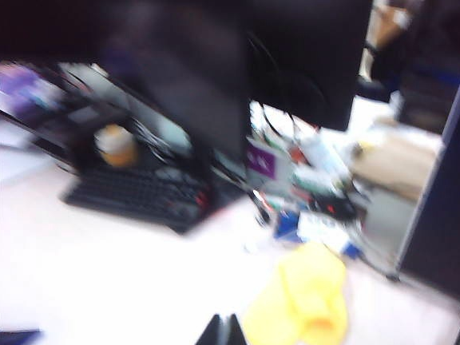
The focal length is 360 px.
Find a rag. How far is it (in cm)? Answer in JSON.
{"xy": [305, 311], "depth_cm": 63.1}
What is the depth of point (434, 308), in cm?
68.4
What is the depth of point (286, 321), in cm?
65.6
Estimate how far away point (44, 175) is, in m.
1.014
